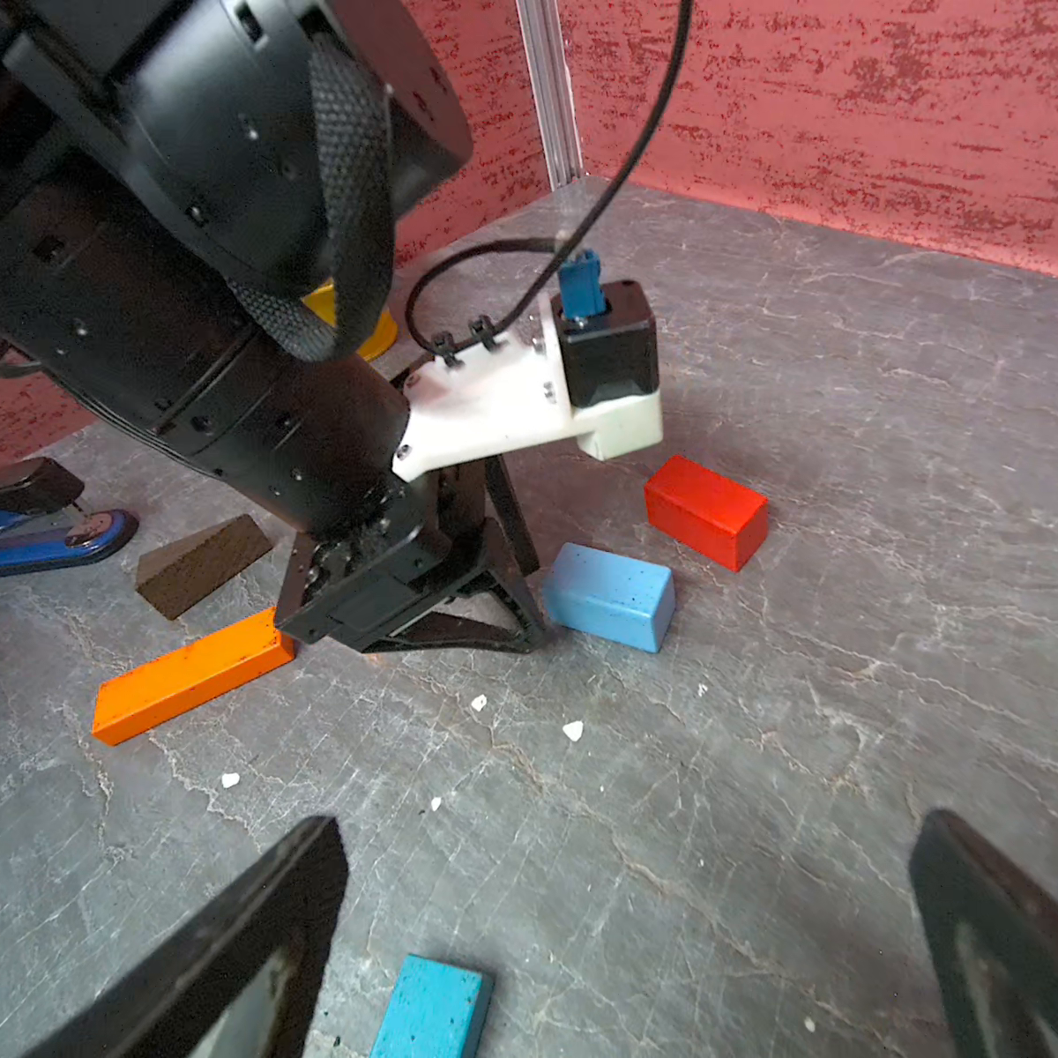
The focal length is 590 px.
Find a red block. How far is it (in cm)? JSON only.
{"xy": [702, 509], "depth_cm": 30.0}
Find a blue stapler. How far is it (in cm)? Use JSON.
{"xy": [3, 526], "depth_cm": 37.5}
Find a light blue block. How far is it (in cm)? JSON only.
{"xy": [607, 592], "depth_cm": 27.4}
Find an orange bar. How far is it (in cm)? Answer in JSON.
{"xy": [149, 696], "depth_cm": 29.0}
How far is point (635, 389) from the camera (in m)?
0.197
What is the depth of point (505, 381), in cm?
19.2
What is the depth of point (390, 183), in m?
0.128
